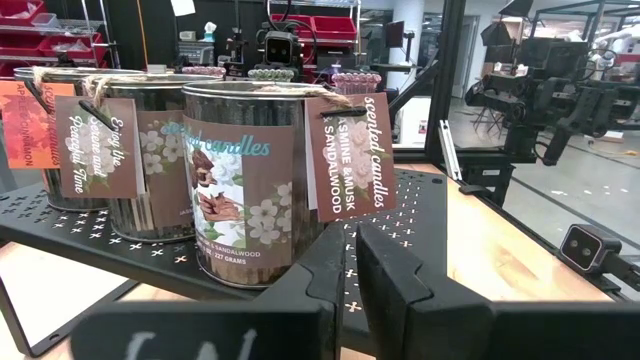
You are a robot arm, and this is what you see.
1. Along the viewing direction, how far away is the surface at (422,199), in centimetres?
Around 26.2 centimetres
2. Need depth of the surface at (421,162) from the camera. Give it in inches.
Around 32.9 inches
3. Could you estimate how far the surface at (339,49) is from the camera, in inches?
Around 167.1 inches
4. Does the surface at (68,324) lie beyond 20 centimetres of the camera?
Yes
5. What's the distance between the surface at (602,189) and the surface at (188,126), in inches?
Around 150.9 inches
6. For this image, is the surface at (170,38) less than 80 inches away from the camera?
No
